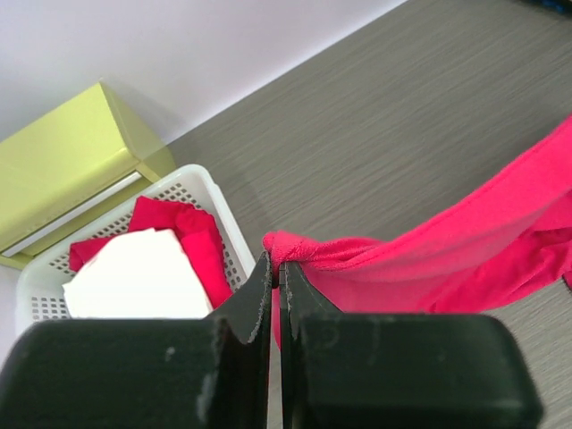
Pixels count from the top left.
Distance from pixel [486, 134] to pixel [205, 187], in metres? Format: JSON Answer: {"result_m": 0.439}
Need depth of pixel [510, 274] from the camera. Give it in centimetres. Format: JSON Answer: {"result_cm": 43.4}
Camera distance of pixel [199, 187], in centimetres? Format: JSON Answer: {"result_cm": 54.3}
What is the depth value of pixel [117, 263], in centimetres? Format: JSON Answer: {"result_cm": 52.1}
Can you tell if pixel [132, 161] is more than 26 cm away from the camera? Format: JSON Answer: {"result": true}
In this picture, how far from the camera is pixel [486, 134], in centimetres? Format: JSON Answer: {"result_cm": 53.5}
